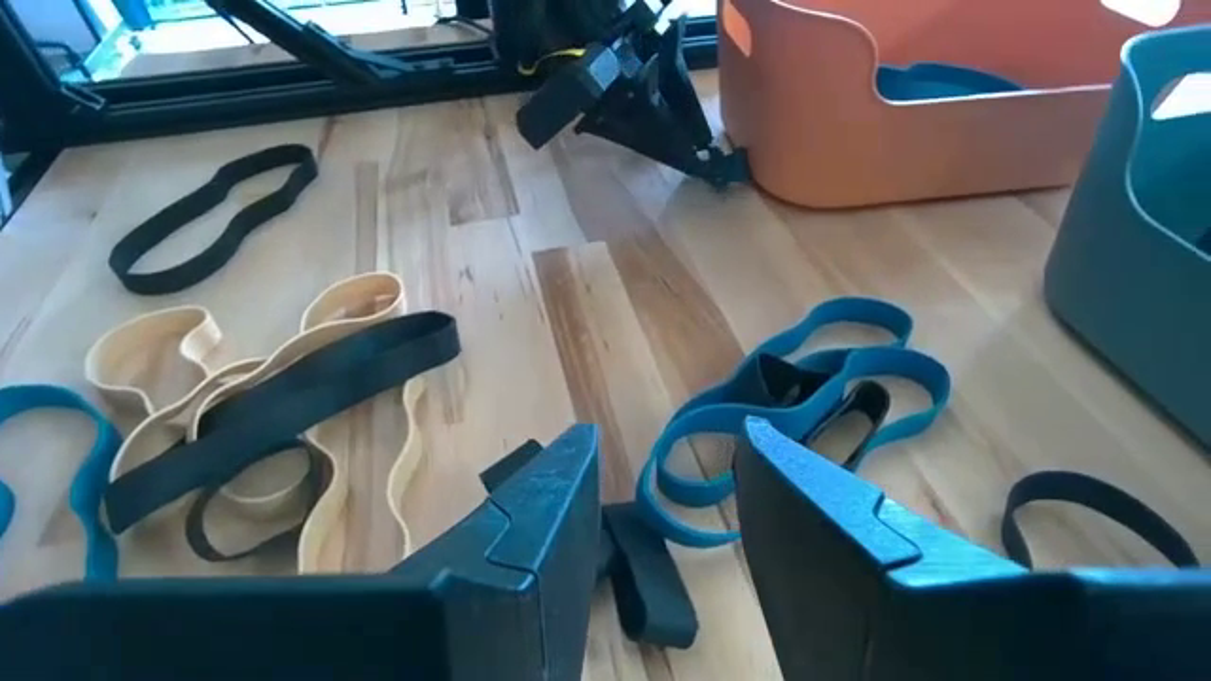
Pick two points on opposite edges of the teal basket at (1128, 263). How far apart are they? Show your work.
Real size ≈ 14.6 cm
Edges: (1127, 42), (1127, 379)
Size in the image = 379 - 42 = 337 px
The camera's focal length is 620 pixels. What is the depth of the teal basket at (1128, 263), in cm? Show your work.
Distance from the camera = focal length · real size / size in the image = 620 · 14.6 / 337 = 26.9 cm
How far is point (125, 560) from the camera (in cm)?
22.7
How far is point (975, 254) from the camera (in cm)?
35.1
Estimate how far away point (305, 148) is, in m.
0.421
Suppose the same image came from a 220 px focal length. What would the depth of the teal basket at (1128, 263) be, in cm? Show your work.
Distance from the camera = focal length · real size / size in the image = 220 · 14.6 / 337 = 9.5 cm
